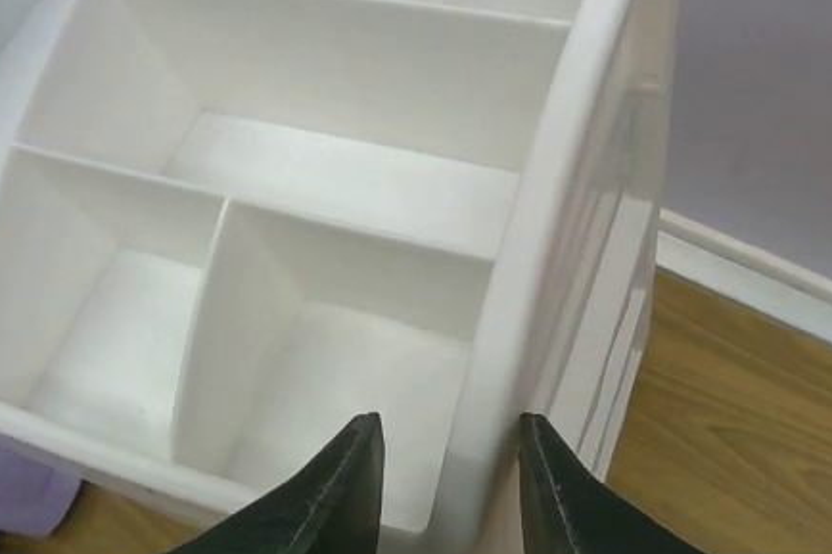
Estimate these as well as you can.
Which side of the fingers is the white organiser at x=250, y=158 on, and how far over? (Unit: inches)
2.4 inches left
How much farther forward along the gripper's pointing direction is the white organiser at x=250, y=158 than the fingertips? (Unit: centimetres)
about 10.3 centimetres
